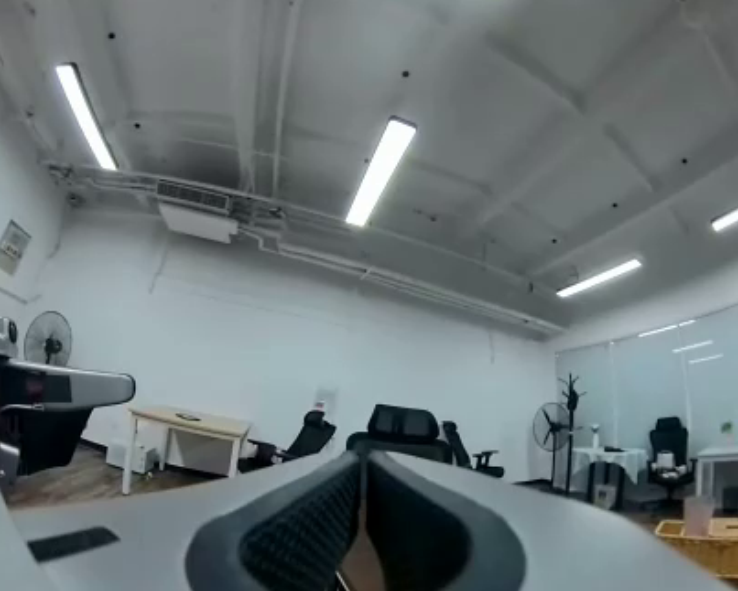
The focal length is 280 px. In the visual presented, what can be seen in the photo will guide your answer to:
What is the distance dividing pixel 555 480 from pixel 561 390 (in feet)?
4.793

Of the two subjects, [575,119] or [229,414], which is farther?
[229,414]

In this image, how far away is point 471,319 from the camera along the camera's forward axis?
4.165m

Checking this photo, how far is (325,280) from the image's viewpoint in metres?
3.629

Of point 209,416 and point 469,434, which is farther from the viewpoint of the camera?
point 469,434

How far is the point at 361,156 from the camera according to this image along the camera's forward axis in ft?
9.446

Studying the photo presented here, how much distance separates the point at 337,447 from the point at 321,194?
10.291ft

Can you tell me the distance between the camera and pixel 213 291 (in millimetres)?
3142

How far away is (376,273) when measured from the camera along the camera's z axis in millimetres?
3371

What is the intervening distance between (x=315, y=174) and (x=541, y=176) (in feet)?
8.238

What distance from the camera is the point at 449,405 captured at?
3547 mm

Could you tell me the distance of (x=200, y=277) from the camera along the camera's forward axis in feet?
10.357

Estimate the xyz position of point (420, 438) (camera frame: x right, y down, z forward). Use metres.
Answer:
(0.251, 0.690, 1.225)

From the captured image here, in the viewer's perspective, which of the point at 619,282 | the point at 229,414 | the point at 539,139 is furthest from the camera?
the point at 619,282

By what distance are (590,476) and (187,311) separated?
542.4 cm

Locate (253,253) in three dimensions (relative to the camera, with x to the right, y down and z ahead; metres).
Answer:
(-1.512, -0.568, 3.471)

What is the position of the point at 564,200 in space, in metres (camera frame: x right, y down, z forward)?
(2.431, -1.222, 2.979)

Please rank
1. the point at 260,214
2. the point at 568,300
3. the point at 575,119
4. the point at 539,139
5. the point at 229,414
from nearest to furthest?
the point at 575,119 → the point at 539,139 → the point at 229,414 → the point at 260,214 → the point at 568,300

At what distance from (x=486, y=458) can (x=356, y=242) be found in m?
3.428

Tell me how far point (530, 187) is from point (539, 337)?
2938mm

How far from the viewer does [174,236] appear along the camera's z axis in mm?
3214

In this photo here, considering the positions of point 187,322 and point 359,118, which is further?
point 187,322

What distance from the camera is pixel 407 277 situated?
3378mm
